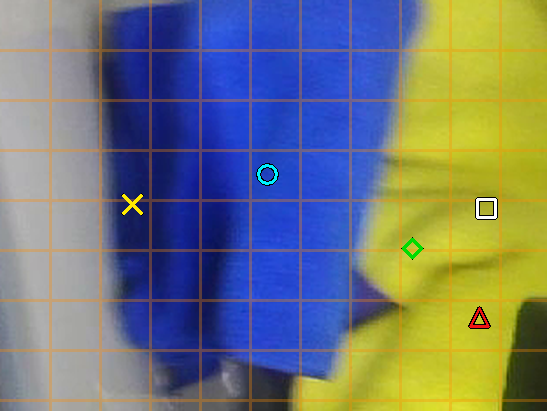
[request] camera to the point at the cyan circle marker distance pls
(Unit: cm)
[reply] 33.3
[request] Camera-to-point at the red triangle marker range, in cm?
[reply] 35.7
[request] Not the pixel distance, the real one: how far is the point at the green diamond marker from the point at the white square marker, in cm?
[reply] 3.5
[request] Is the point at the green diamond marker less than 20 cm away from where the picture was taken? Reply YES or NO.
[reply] NO
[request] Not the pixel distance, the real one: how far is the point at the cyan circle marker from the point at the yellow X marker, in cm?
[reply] 7.4
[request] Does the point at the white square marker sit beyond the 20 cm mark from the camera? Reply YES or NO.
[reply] YES
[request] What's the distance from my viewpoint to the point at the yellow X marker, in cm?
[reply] 37.7
